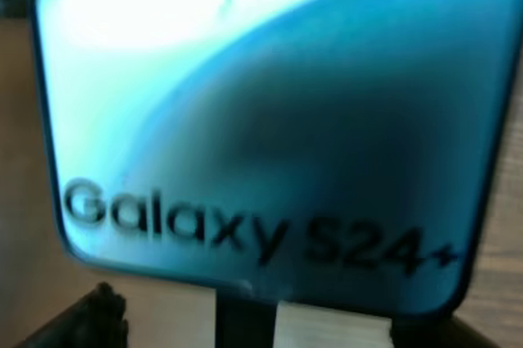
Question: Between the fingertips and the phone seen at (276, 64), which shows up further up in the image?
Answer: In the image, the phone seen at (276, 64) appears further up.

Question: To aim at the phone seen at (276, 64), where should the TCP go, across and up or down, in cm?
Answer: 0.1 centimeters to the right and 5.8 centimeters up to line up with the phone seen at (276, 64).

